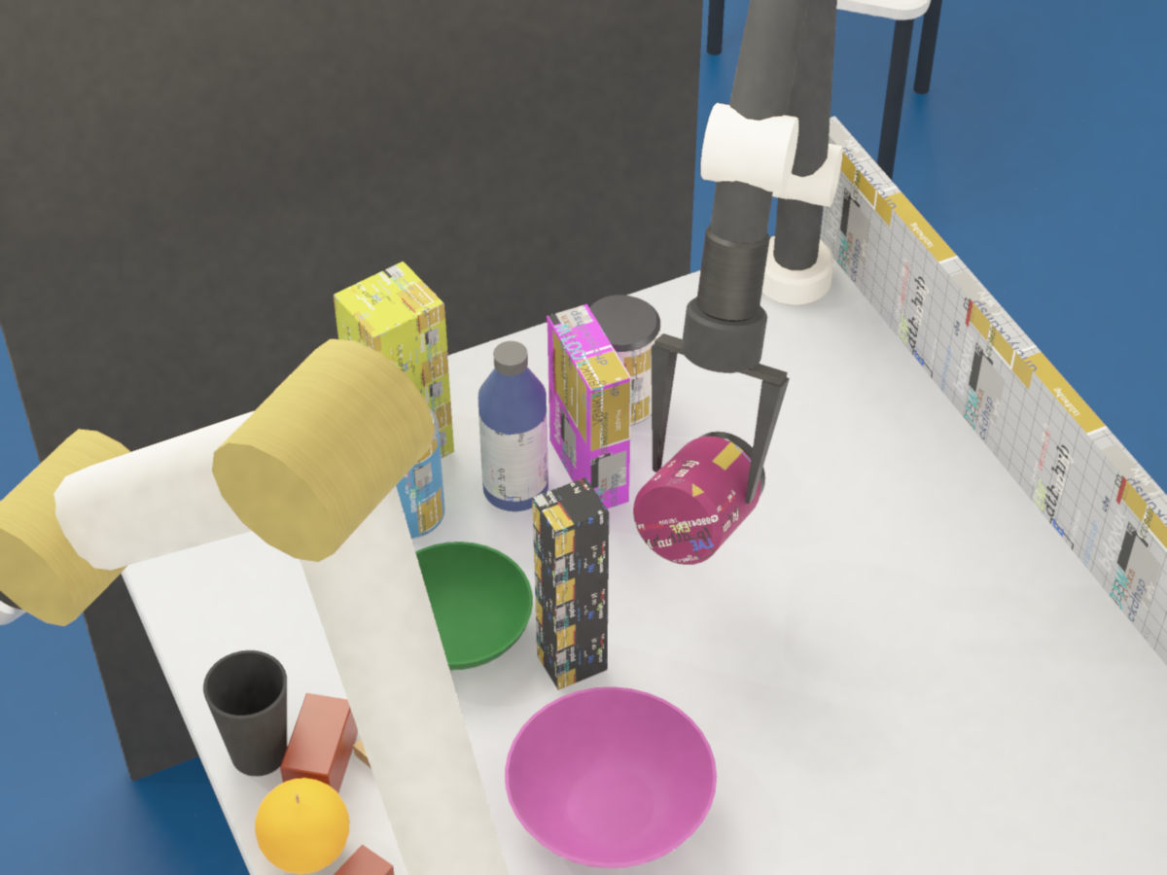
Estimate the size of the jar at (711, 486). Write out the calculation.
Actual size ≈ 12.5 cm
Endpoints: (651, 547), (751, 447)
Size in pixels = √((751 − 651)² + (547 − 447)²) = 141 px
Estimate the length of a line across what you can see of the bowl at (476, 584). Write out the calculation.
Actual size ≈ 11.1 cm
Endpoints: (464, 541), (498, 656)
Size in pixels = √((498 − 464)² + (656 − 541)²) = 120 px
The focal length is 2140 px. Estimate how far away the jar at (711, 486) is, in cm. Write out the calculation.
Distance from the camera = focal length × actual size ÷ size in pixels = 2140 × 12.5 ÷ 141 = 189.7 cm
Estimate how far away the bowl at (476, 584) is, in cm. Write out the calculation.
Distance from the camera = focal length × actual size ÷ size in pixels = 2140 × 11.1 ÷ 120 = 197.9 cm
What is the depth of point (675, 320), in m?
2.133
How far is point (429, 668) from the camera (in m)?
1.216
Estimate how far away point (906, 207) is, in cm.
203.9
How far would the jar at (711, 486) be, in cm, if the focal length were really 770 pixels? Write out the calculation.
Distance from the camera = focal length × actual size ÷ size in pixels = 770 × 12.5 ÷ 141 = 68.3 cm
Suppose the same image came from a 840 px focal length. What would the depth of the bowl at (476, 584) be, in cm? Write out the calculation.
Distance from the camera = focal length × actual size ÷ size in pixels = 840 × 11.1 ÷ 120 = 77.7 cm
